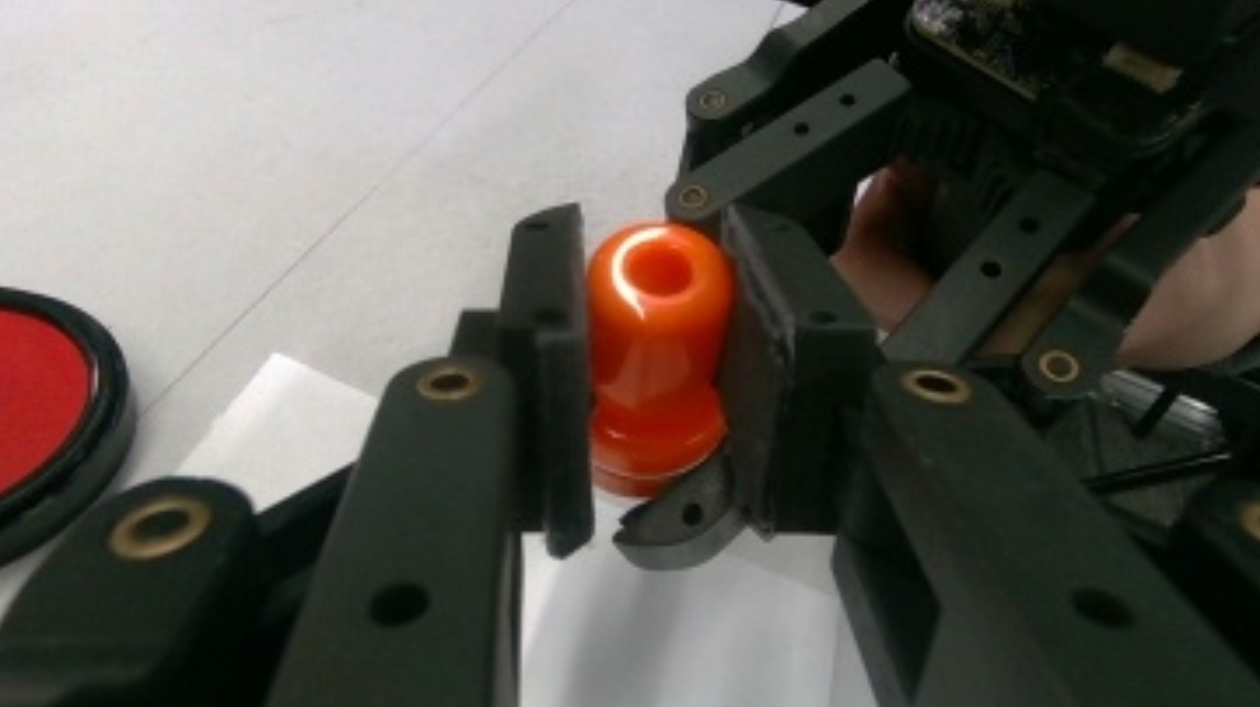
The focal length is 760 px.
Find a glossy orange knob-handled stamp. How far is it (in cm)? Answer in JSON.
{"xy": [656, 267], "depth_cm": 10.4}
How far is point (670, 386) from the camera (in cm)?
10.2
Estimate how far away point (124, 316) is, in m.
0.187
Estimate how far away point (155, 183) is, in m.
0.222
